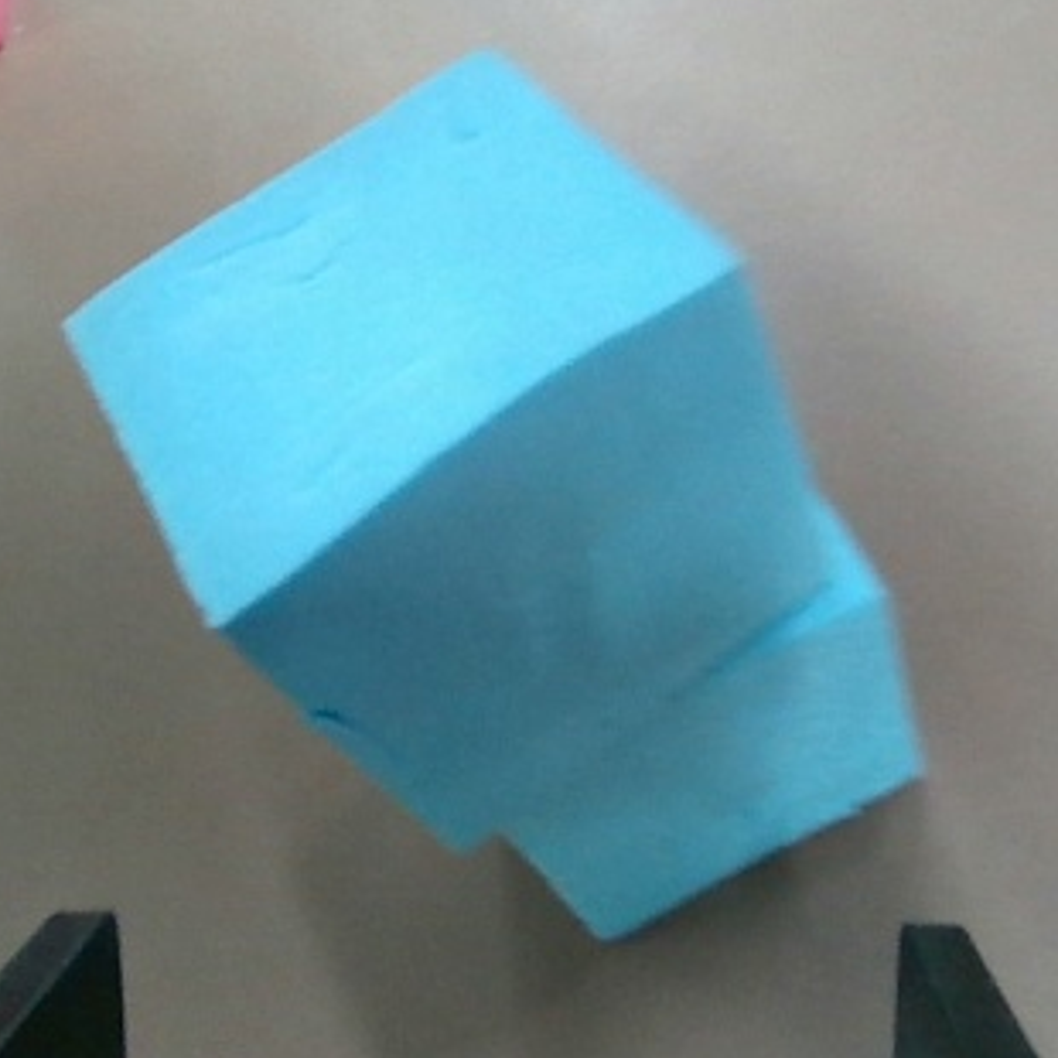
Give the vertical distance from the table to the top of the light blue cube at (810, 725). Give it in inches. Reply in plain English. Its top is 2.3 inches up.
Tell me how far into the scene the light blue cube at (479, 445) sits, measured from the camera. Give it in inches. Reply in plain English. Its depth is about 5.1 inches.
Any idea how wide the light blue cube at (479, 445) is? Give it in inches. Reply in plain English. Close to 2.4 inches.
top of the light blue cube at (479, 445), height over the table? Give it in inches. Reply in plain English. Its top is 4.8 inches up.
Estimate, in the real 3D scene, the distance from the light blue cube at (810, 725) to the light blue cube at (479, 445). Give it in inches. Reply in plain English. About 3.4 inches.
